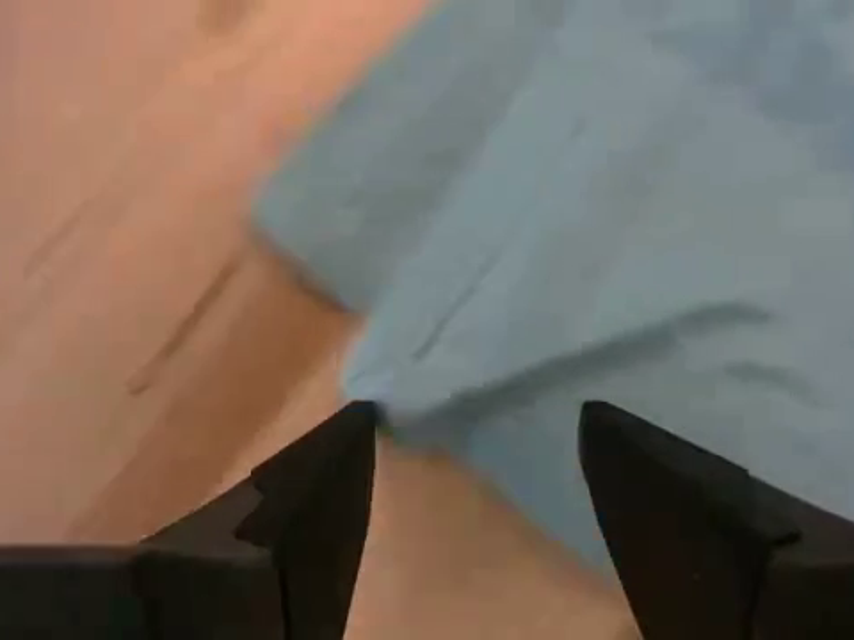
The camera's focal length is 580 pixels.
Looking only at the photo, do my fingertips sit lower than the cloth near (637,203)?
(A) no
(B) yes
(B) yes
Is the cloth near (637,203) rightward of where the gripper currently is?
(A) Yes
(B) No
(A) Yes
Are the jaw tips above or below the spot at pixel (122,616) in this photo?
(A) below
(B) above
(B) above
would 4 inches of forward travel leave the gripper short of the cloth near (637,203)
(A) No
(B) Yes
(A) No
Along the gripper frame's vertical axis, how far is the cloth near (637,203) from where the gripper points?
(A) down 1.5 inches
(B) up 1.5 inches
(B) up 1.5 inches
